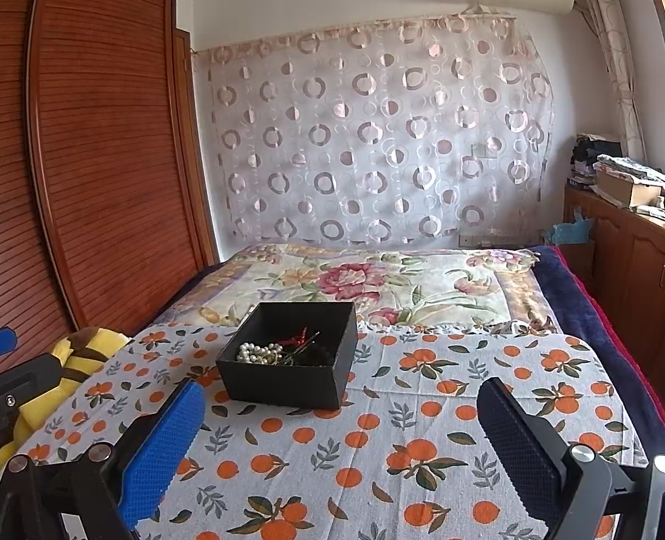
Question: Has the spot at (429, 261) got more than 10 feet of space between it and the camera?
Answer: no

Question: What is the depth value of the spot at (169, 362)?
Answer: 1.4 feet

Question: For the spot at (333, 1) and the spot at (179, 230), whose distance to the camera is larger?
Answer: the spot at (333, 1)

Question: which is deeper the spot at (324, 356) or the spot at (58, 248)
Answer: the spot at (58, 248)

